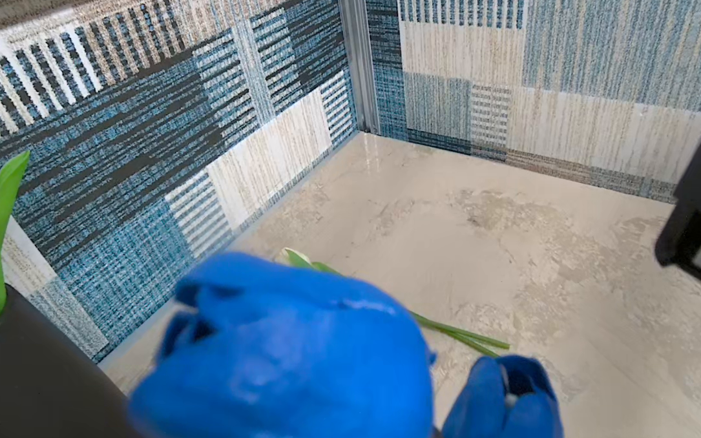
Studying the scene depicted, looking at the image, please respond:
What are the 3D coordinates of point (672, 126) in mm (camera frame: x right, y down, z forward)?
(444, -119, 573)

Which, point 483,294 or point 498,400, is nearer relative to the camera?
point 498,400

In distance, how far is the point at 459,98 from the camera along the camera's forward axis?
0.746 metres

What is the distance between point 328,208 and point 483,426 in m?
0.583

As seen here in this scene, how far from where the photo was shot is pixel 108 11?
18.29 inches

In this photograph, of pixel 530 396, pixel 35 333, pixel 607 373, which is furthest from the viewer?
pixel 607 373

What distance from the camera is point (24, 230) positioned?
46.2cm

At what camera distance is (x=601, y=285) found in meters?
0.496

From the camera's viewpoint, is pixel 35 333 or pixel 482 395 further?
pixel 35 333

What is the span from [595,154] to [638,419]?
1.310 feet

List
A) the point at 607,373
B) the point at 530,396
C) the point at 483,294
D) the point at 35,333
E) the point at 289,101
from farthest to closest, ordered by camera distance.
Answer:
the point at 289,101
the point at 483,294
the point at 607,373
the point at 35,333
the point at 530,396

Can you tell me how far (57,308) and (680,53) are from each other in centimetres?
79.6

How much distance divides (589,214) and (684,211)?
52.9 cm

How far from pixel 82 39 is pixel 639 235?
68.0 cm

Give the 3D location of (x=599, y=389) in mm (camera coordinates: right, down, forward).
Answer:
(239, 152, 411)

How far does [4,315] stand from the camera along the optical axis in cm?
29.7

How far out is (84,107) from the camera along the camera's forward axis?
0.475 m

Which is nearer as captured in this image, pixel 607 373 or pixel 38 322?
pixel 38 322

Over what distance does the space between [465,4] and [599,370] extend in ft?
1.648

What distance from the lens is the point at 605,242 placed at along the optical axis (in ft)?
1.780

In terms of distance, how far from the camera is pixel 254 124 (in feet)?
2.184

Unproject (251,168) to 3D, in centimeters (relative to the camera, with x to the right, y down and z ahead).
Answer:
(-15.2, -7.5, 68.1)

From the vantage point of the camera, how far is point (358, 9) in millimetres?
751
